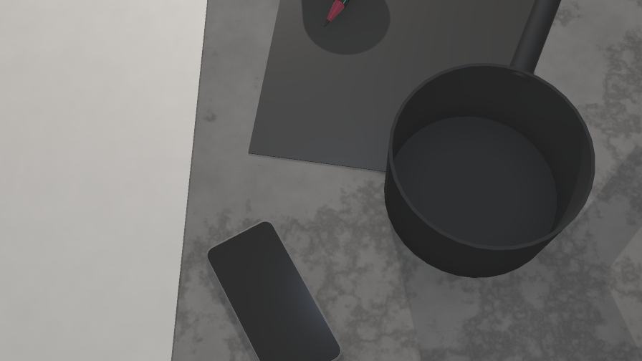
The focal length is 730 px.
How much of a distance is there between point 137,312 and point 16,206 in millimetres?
324

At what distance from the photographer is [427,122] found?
70.8 centimetres

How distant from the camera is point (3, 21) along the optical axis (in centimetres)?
155.7

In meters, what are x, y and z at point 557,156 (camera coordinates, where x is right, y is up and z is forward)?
(0.218, 0.022, 0.673)

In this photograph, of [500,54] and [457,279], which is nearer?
[457,279]

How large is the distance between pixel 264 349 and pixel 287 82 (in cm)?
26.8

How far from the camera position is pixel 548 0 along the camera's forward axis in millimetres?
645

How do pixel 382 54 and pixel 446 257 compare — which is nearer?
pixel 446 257

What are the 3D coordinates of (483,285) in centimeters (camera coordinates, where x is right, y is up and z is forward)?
(14.7, -9.5, 66.0)

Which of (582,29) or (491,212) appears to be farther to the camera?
(582,29)

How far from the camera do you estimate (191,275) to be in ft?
2.189

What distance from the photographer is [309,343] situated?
63.4 centimetres

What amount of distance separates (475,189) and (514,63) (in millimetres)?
124

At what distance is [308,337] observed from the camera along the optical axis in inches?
25.05

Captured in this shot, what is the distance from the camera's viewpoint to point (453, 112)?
71.0 centimetres

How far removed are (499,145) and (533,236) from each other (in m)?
0.096

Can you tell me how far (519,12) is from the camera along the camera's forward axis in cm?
76.9
